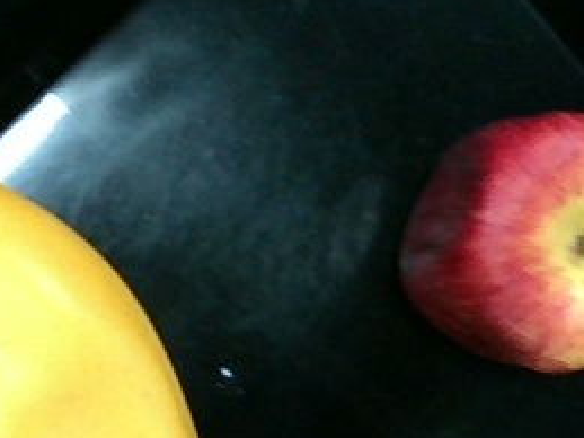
**Quick sanity check: the surface at (188,272) more than 12 centimeters out from the camera? Reply YES or NO.**
YES

**What's the distance to the surface at (264,222) from the camera position (centimetres)?**
27.0 centimeters

**please estimate depth for the surface at (445,46)
In centimetres, please.**
28.6 centimeters

**In this picture, how far from the camera is the surface at (416,242) (centimetres)?**
25.7 centimeters

**Does the surface at (551,231) or the surface at (359,378) sit farther from the camera?**
the surface at (359,378)

**How far away does the surface at (280,389) sit from the point where this was shot (centimetres)?**
26.9 centimeters

